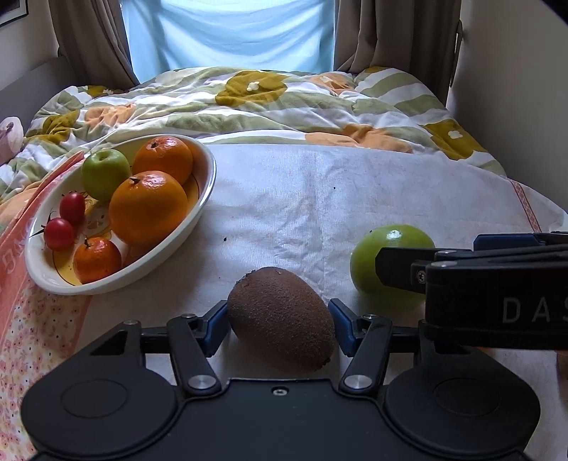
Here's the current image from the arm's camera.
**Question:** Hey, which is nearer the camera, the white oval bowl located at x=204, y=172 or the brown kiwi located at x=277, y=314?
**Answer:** brown kiwi

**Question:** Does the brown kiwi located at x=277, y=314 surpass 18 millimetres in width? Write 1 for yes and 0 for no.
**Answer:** 1

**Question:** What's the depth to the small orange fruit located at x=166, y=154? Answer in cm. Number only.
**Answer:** 20.4

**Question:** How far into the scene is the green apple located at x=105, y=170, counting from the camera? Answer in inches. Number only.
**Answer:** 7.8

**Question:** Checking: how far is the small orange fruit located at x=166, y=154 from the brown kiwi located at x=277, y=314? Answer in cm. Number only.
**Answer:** 16.9

